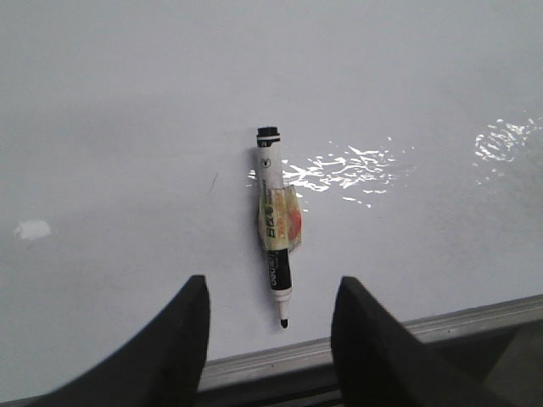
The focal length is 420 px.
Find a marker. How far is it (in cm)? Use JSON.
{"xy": [268, 140], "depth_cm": 25.2}
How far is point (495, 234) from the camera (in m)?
0.32
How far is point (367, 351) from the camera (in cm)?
8.2
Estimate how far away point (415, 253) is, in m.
0.31
